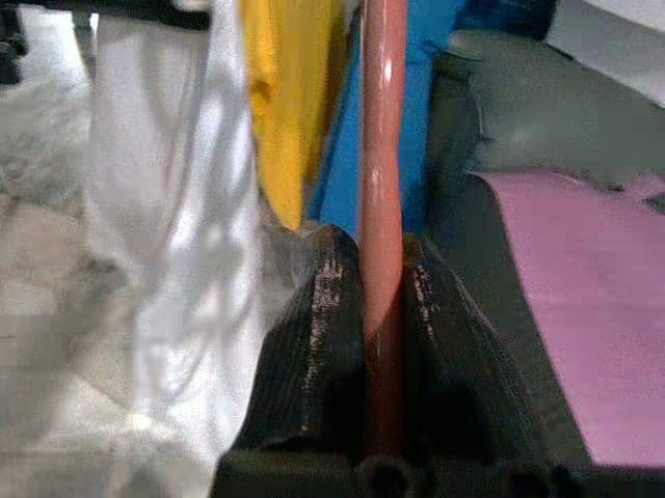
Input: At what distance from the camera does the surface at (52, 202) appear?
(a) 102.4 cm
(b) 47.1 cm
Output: a
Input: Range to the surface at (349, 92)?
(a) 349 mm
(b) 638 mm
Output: b
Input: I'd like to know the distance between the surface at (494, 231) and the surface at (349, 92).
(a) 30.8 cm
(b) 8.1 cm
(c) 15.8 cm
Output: a
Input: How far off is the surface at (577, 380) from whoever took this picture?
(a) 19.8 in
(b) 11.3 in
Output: a
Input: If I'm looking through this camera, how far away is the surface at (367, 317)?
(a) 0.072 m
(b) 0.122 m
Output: a
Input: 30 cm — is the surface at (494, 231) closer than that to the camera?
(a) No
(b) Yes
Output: a
